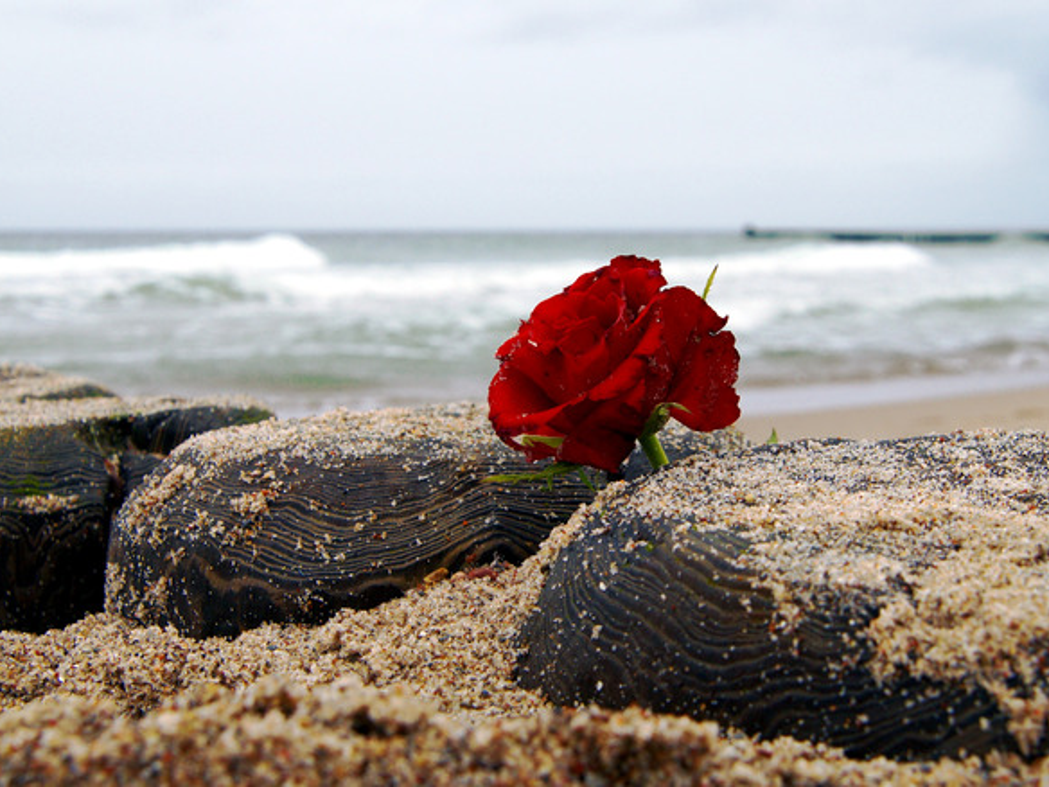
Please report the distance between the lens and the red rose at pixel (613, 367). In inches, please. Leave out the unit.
14.5
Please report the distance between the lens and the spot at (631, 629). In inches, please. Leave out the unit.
13.1
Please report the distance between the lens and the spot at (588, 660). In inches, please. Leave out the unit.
13.4
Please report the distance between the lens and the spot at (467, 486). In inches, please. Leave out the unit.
17.6
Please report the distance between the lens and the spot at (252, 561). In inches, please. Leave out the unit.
16.8
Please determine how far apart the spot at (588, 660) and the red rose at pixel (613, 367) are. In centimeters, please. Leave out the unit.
8.9
